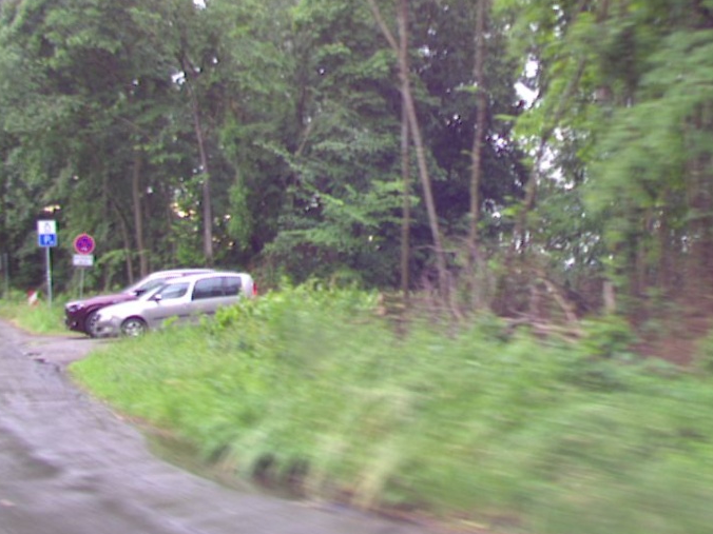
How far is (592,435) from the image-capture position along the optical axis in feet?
25.1

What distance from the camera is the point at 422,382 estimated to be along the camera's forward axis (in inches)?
348

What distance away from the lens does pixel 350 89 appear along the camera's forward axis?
129ft

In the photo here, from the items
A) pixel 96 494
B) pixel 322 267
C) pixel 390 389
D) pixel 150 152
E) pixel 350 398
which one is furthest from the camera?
pixel 150 152

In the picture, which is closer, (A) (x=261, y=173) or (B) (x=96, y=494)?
(B) (x=96, y=494)

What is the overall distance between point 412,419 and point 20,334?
97.9ft

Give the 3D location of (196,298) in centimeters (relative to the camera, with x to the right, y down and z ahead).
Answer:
(-400, 80, 2697)

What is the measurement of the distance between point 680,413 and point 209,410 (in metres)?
5.10

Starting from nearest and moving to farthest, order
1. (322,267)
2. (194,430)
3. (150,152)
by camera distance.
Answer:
(194,430), (322,267), (150,152)

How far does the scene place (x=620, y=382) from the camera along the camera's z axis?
28.9 feet

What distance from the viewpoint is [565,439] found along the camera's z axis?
7.24 m

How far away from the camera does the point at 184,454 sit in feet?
37.9

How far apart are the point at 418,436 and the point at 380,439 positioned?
369 mm

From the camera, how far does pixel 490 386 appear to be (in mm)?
9211

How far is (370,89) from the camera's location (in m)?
39.9

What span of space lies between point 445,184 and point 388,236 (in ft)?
9.80

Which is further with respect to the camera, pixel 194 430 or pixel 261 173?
pixel 261 173

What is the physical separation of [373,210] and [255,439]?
26.6 metres

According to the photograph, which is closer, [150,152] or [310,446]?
[310,446]

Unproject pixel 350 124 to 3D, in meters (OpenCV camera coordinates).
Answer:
(-0.14, -5.17, 39.43)

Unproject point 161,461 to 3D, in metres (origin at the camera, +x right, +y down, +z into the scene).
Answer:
(-2.12, 2.09, 11.72)

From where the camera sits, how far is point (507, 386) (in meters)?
9.81

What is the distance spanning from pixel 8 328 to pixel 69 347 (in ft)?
40.2
